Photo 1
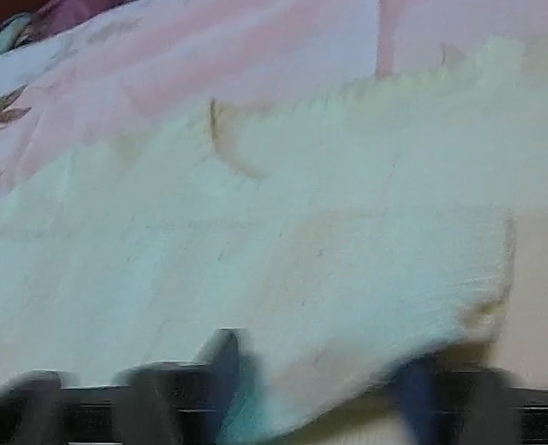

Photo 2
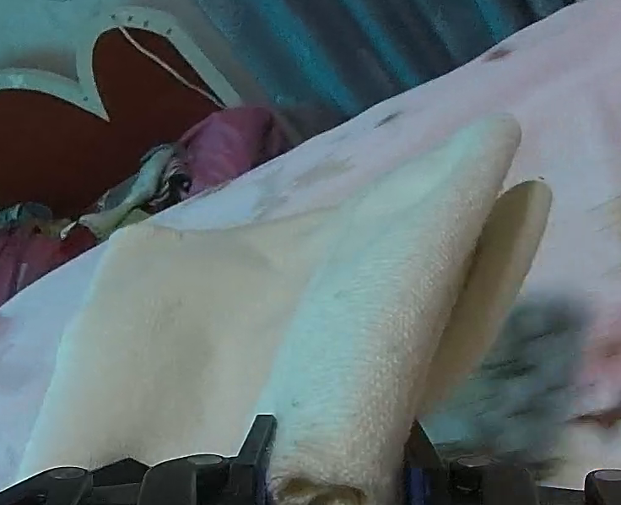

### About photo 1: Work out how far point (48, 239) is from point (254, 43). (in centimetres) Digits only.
17.1

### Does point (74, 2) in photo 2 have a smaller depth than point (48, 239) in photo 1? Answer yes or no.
no

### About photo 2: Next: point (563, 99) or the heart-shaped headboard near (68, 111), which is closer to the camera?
point (563, 99)

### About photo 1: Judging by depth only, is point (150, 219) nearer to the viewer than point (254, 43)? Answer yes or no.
yes

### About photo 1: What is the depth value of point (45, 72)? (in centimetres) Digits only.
42.9

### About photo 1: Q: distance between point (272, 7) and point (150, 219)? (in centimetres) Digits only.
18.1

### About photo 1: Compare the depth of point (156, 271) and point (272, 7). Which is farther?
point (272, 7)

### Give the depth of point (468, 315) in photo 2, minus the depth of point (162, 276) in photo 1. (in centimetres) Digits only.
-7.4

